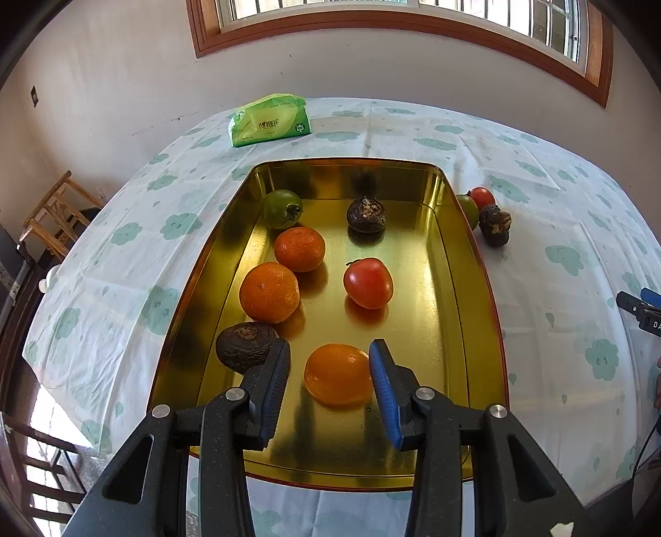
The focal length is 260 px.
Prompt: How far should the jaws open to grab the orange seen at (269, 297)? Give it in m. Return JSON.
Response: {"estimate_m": 0.038}

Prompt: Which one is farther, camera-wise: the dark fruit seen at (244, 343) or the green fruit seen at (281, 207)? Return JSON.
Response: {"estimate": "green fruit"}

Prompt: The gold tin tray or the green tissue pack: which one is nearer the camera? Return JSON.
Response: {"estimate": "gold tin tray"}

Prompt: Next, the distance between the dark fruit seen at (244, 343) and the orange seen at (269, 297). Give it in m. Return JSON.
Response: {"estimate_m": 0.033}

